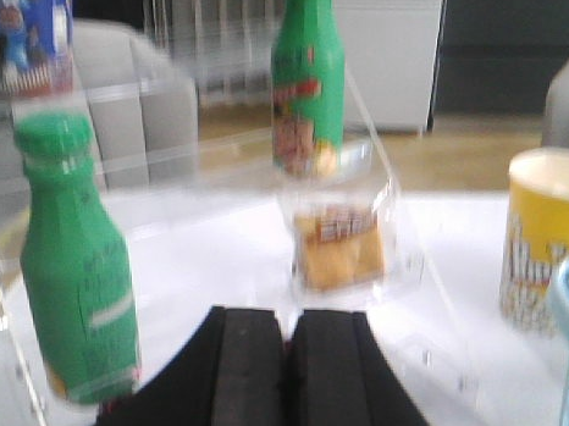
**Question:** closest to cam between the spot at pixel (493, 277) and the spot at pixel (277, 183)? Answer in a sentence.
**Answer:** Of the two, the spot at pixel (493, 277) and the spot at pixel (277, 183), the one nearest the camera is the spot at pixel (277, 183).

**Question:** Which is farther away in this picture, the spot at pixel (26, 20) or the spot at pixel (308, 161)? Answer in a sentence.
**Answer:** In terms of distance to the camera, between the spot at pixel (26, 20) and the spot at pixel (308, 161) the larger belongs to the spot at pixel (308, 161).

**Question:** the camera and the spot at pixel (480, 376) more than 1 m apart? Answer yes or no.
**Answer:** No

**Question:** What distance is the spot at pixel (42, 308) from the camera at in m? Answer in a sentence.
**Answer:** The z-distance from the camera to the spot at pixel (42, 308) is 0.383 m.

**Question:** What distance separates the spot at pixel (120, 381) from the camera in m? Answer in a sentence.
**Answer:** From the lens, the spot at pixel (120, 381) is about 0.408 m away.

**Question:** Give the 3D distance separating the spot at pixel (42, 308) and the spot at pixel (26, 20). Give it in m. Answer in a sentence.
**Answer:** As the crow flies, the spot at pixel (42, 308) to the spot at pixel (26, 20) is 0.207 m.

